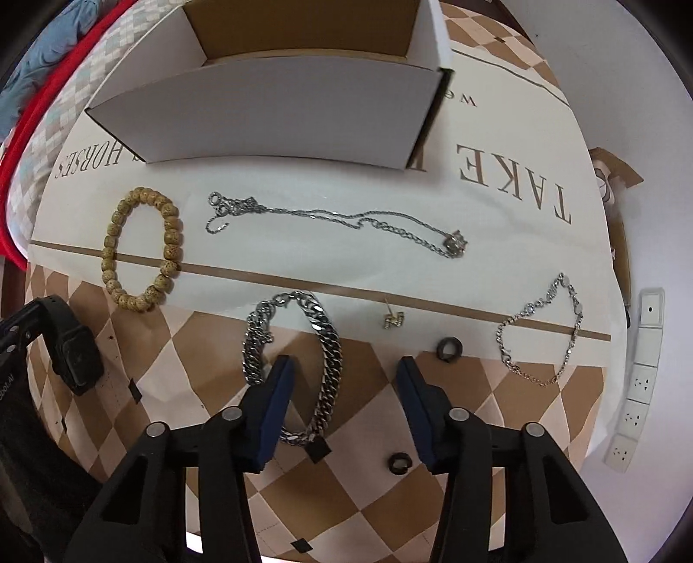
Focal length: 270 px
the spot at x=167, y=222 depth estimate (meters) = 0.13
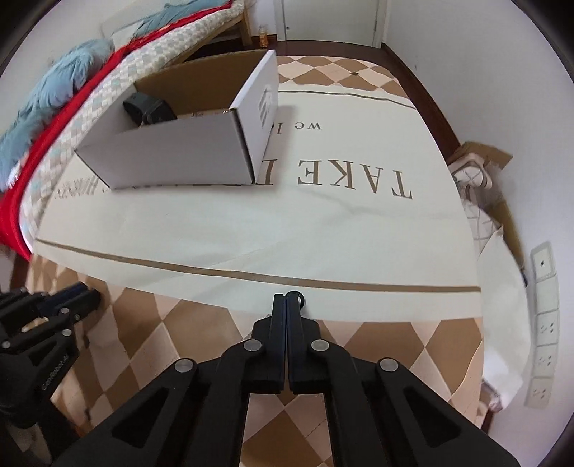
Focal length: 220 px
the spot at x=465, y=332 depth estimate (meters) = 0.11
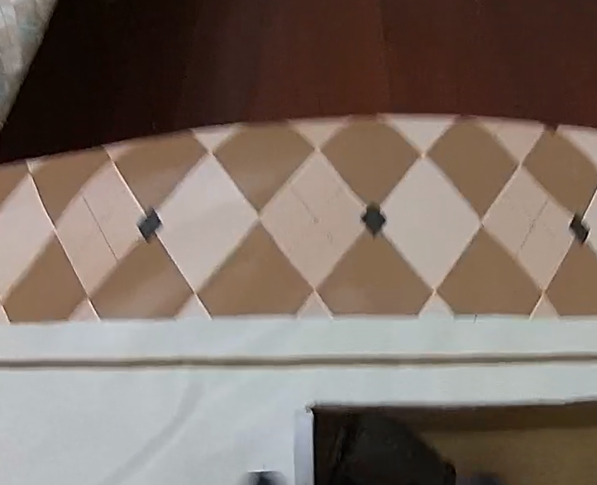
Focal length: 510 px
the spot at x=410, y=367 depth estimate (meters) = 0.23
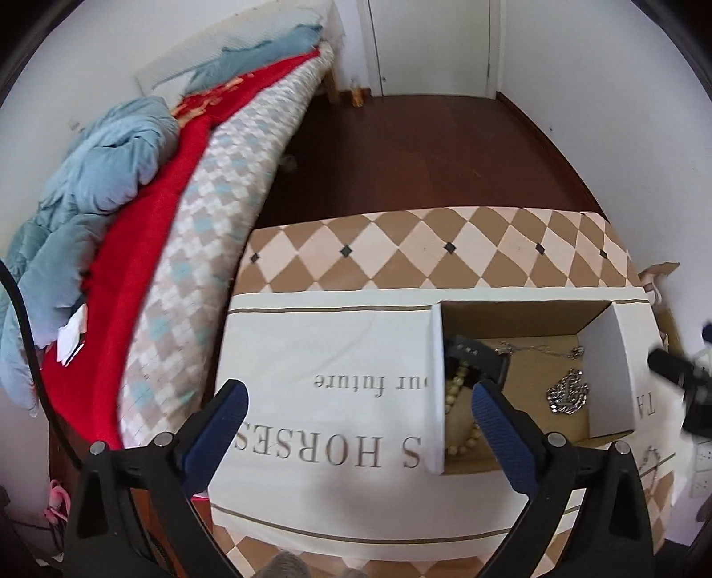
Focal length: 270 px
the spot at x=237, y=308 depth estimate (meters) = 0.30
